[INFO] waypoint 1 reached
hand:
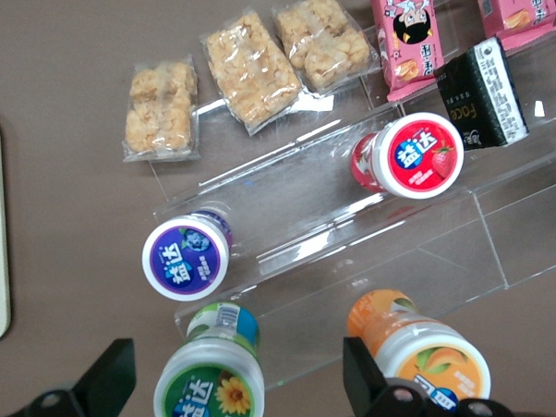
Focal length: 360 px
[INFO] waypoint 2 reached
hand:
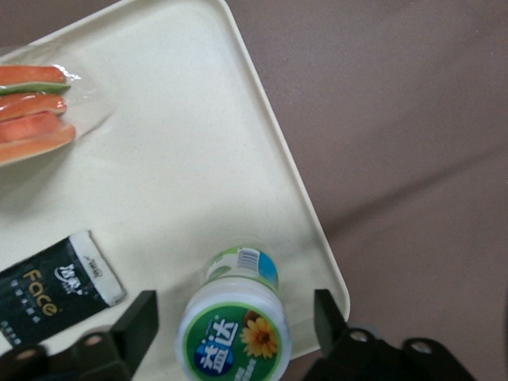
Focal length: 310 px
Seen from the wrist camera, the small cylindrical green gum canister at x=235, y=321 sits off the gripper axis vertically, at 0.5 cm down.
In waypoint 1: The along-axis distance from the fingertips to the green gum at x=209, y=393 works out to 1.4 cm.
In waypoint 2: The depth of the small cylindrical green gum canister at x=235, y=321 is 14.0 cm.
